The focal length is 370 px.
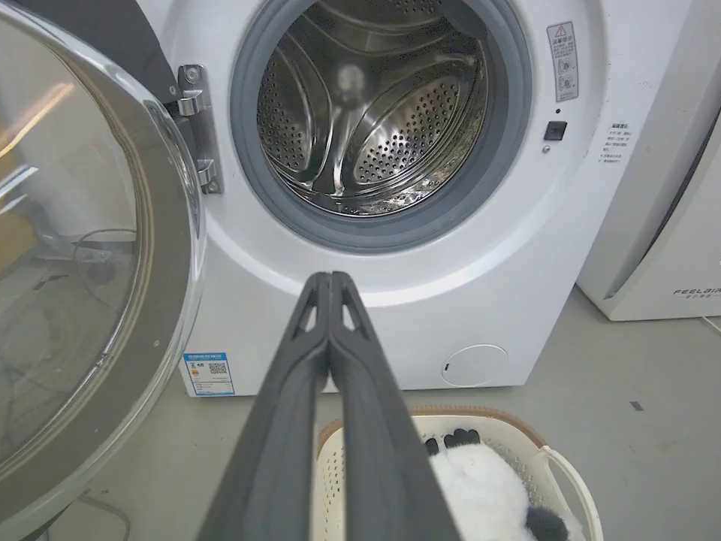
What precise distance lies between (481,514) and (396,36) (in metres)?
0.73

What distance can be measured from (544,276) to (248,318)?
433 mm

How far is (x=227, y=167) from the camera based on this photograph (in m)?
0.42

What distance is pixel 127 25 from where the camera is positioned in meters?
0.26

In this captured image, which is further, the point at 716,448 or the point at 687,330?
the point at 687,330

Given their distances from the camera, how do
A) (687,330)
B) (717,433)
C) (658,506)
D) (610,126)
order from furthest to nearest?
(687,330) > (717,433) > (658,506) > (610,126)

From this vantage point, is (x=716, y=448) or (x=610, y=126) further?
(x=716, y=448)

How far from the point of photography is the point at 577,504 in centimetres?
43.9

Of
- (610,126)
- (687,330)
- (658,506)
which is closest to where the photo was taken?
(610,126)

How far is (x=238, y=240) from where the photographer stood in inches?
18.79

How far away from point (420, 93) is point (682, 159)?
19.53 inches

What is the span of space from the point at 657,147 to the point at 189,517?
1027 millimetres

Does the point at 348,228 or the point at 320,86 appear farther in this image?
the point at 320,86

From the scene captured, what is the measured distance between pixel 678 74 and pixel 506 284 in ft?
1.74

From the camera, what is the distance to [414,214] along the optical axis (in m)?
0.51

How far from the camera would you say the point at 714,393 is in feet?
2.39

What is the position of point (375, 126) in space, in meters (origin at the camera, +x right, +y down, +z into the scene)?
(0.028, -0.301, 0.764)

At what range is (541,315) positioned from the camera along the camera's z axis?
58.9cm

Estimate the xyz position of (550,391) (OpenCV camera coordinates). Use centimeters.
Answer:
(36.2, 23.1, 72.5)

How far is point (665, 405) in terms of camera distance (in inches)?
27.86

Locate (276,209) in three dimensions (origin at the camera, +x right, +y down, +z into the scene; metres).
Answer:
(-0.107, -0.077, 0.458)

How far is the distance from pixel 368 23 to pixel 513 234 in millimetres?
435

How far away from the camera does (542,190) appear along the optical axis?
1.580ft
